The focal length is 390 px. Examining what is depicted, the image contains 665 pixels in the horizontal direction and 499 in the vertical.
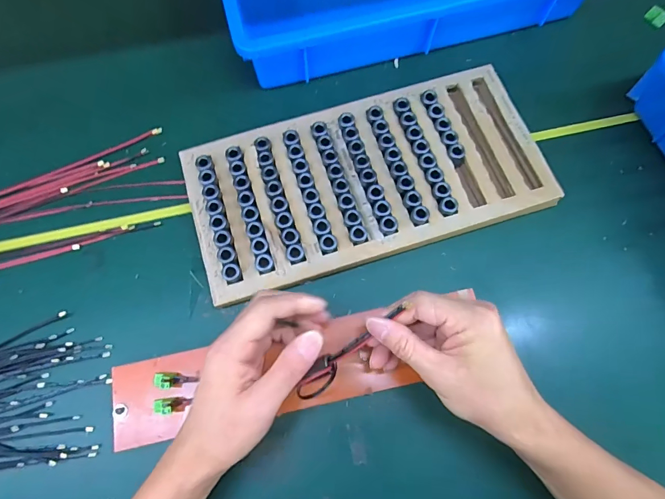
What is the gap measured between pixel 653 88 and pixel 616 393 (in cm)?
31.2

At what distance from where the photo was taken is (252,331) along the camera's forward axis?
28.4 cm

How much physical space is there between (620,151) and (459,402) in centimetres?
35.0

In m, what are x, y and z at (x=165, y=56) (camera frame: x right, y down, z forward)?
(-0.231, -0.266, 0.538)

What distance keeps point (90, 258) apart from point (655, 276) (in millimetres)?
562

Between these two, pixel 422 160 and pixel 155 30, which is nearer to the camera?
pixel 422 160

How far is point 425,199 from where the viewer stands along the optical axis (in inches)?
15.37

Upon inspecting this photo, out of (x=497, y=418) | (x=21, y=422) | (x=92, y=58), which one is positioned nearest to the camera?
(x=497, y=418)

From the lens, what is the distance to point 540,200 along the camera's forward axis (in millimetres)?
383

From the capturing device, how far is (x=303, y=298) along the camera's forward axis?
301mm

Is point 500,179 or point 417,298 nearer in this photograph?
point 417,298

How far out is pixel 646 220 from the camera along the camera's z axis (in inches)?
15.56

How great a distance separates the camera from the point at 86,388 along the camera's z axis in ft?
1.184

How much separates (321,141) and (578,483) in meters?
0.355

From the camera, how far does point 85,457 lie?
1.114 ft

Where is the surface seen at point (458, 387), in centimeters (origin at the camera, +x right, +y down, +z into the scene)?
(8.6, 9.5, 26.8)

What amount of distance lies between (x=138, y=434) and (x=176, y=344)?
0.080m

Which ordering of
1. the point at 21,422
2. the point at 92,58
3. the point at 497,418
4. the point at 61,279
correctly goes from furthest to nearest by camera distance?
the point at 92,58 → the point at 61,279 → the point at 21,422 → the point at 497,418

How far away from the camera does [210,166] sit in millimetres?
399

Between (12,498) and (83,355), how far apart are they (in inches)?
4.77

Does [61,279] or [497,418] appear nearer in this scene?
[497,418]

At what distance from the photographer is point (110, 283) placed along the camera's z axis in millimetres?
391

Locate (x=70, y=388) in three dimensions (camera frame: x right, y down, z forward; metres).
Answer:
(-0.242, 0.128, 0.360)
